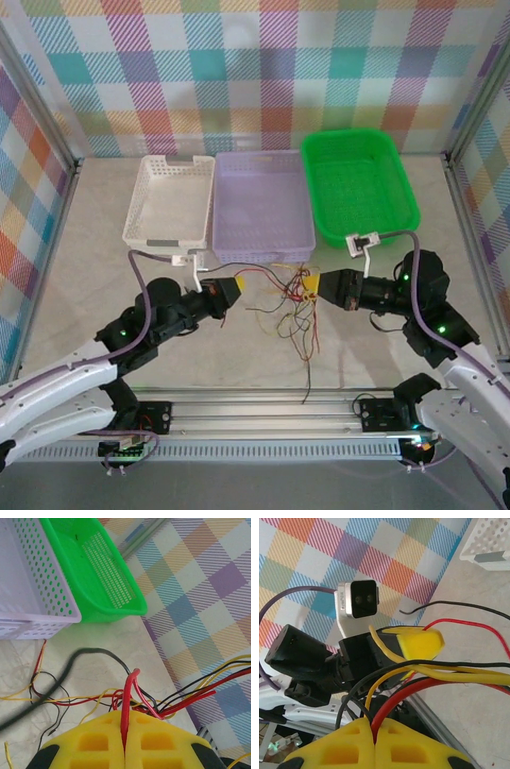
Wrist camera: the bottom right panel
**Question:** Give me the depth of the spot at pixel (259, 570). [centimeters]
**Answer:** 66 cm.

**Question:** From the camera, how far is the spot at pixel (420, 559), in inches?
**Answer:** 31 in.

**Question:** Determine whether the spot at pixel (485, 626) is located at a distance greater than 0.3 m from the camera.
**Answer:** Yes.

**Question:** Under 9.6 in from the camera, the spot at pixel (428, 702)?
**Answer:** No.

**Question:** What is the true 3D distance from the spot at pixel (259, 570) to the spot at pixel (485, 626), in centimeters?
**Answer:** 63 cm.

